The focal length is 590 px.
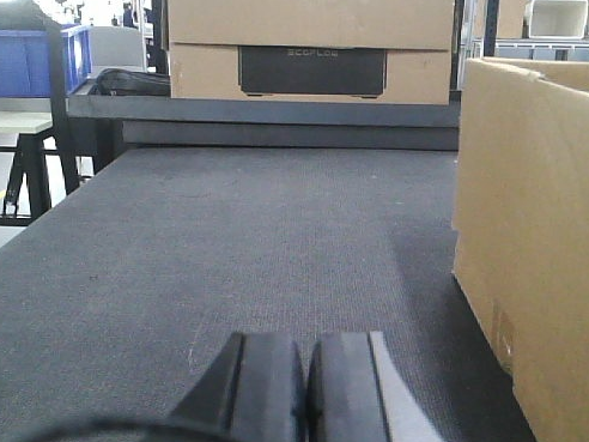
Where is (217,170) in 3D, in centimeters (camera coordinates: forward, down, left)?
(85.3, -7.3, 11.2)

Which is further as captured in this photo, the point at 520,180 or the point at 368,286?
the point at 368,286

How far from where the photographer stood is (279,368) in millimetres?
91

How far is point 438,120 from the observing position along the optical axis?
3.166 ft

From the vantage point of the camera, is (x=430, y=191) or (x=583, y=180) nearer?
(x=583, y=180)

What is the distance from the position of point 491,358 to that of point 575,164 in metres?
0.188

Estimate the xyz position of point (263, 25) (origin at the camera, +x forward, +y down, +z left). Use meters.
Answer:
(0.929, -0.310, 0.048)

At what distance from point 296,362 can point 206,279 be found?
0.439 meters

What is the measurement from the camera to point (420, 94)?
98.1 cm

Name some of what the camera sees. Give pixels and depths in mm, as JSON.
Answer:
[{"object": "black label", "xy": [313, 73], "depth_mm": 957}, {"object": "carton", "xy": [560, 286], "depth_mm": 290}]

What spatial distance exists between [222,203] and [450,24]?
1.666 feet

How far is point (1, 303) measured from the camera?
481 millimetres

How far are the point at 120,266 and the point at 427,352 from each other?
290 millimetres

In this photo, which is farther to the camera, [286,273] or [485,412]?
[286,273]

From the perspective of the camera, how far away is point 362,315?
1.536 feet

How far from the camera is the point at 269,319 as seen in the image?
460 millimetres

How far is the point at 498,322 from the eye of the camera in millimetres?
401

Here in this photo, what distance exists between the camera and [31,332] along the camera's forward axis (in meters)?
0.440
